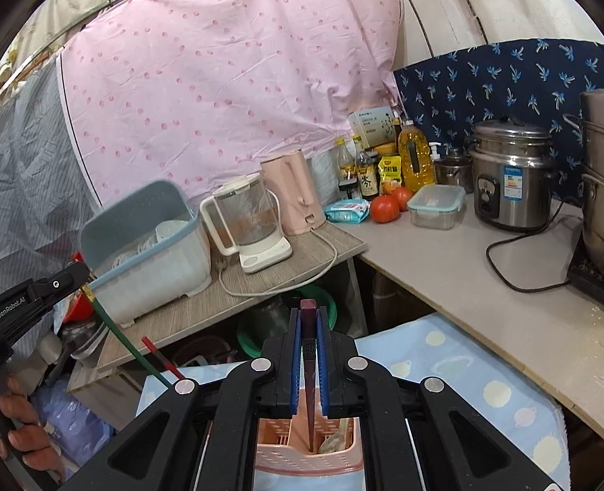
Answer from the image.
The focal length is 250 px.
- Looking at this photo, what's the depth of the point at (388, 273), in cm?
= 51.0
- From this vantage point, how far off is the point at (226, 149), in cm?
= 76.0
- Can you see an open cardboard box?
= No.
- Locate any basket with one point.
= (308, 462)
